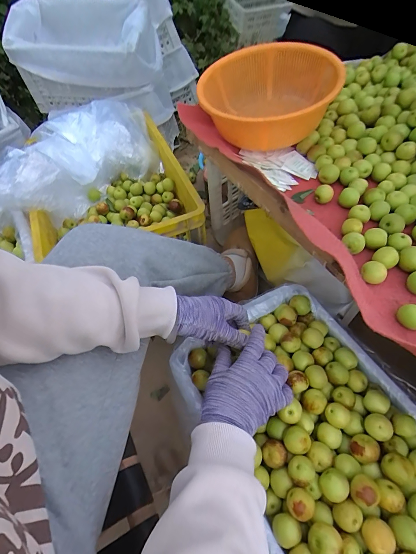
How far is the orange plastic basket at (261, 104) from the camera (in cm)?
58.5
